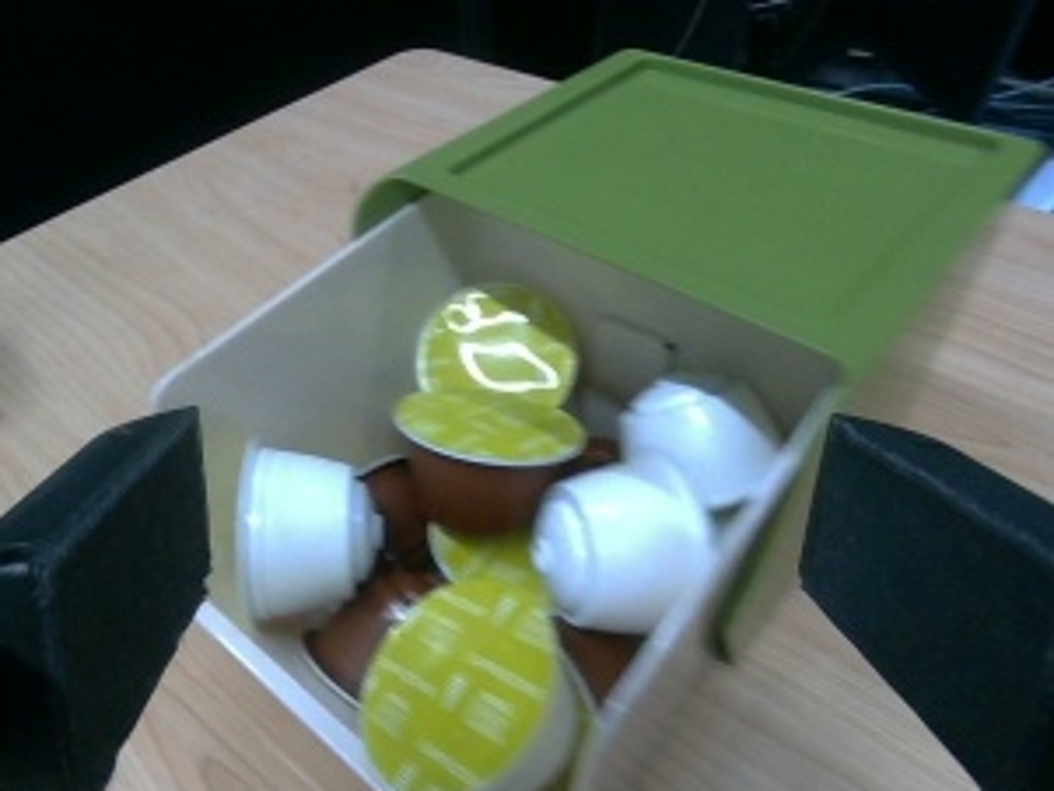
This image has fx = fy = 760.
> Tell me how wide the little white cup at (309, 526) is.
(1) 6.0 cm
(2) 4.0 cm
(2)
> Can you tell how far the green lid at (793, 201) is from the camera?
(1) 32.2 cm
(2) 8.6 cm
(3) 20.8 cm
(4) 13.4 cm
(3)
